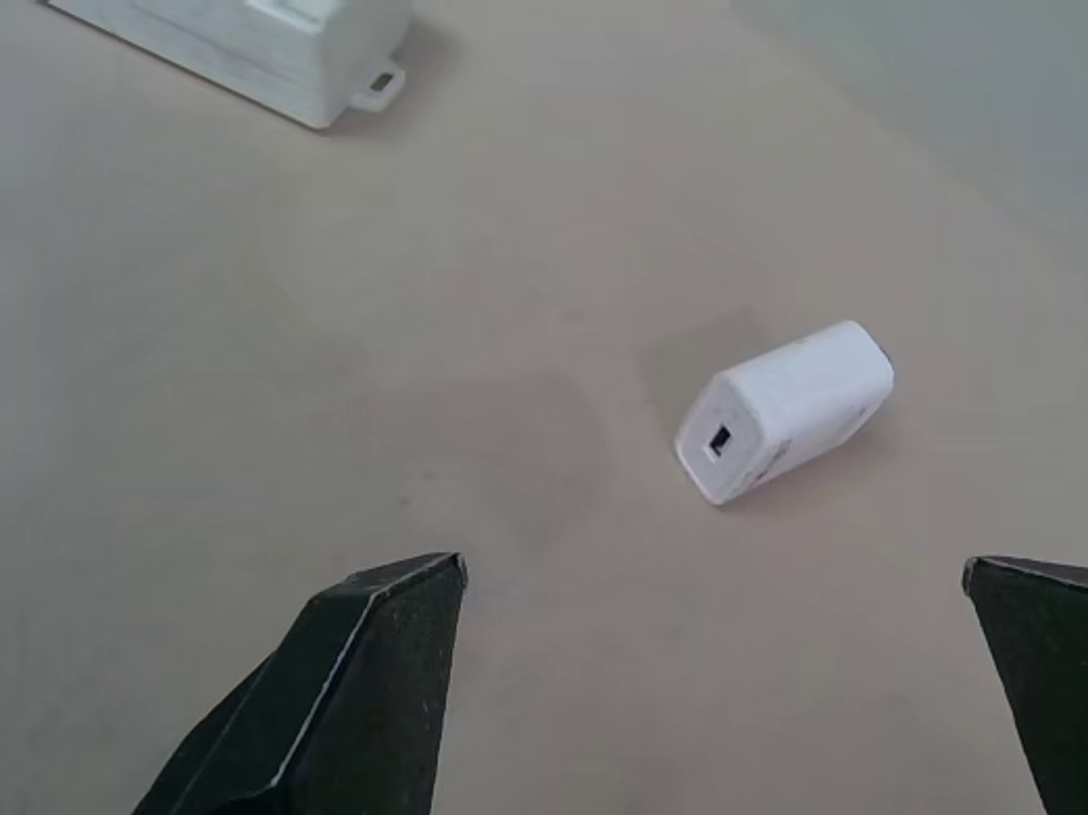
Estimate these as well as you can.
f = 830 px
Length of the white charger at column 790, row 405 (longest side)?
5.2 centimetres.
